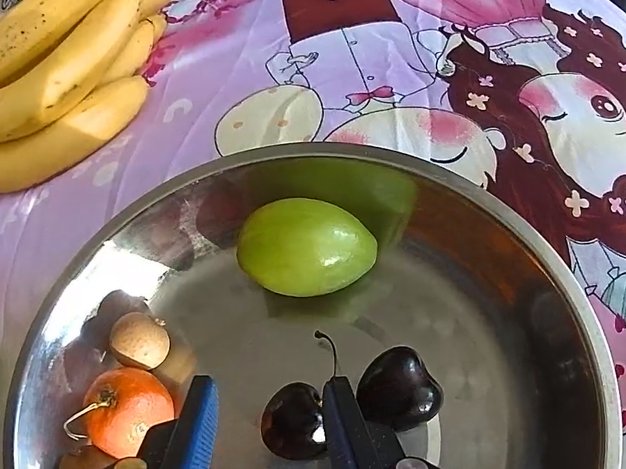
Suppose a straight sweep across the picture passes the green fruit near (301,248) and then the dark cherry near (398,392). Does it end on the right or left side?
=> right
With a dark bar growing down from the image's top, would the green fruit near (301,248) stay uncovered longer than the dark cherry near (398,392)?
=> no
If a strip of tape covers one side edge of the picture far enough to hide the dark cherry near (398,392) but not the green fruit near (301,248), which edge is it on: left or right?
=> right
